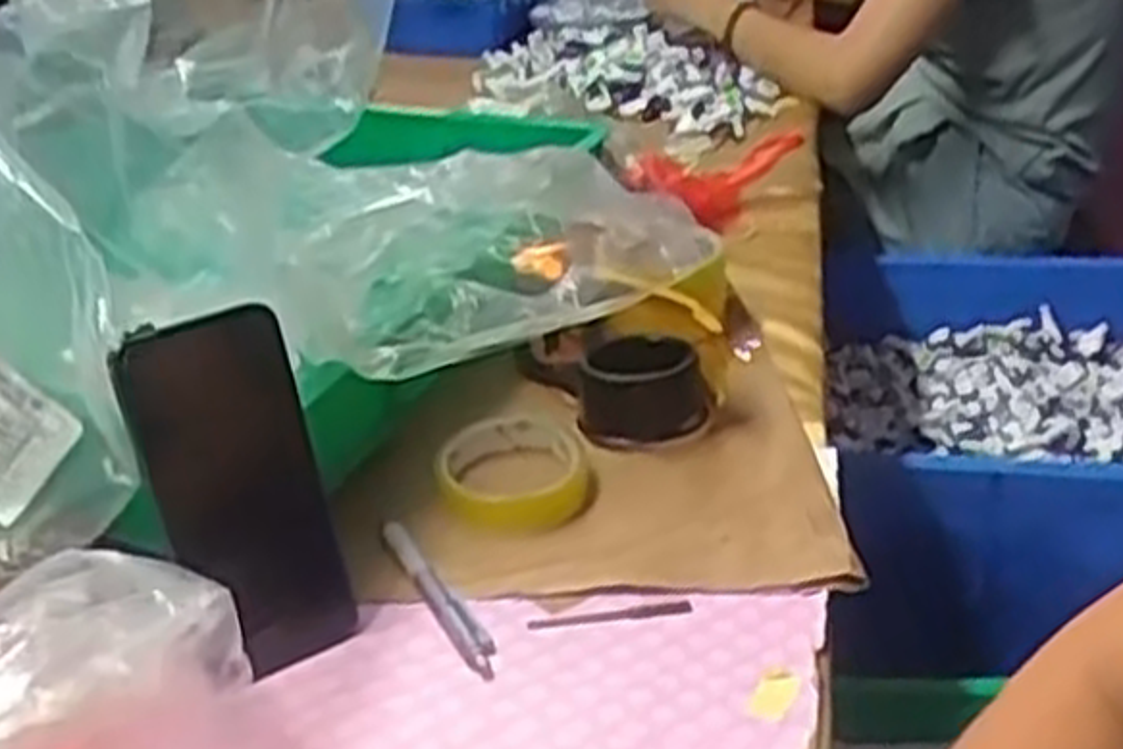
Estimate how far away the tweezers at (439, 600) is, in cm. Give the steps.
Opposite edges: (388, 521), (494, 677)
Real size parallel to the image plane ≈ 9.4 cm
Apparent size = √((494 − 388)² + (677 − 521)²) = 189 px
Focal length ≈ 1410 px
Distance from the camera = focal length × real size / apparent size = 1410 × 9.4 / 189 = 70.1 cm
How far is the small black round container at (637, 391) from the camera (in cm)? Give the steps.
Opposite edges: (578, 396), (715, 397)
Real size parallel to the image plane ≈ 8.2 cm
Apparent size = √((715 − 578)² + (397 − 396)²) = 137 px
Distance from the camera = focal length × real size / apparent size = 1410 × 8.2 / 137 = 84.4 cm
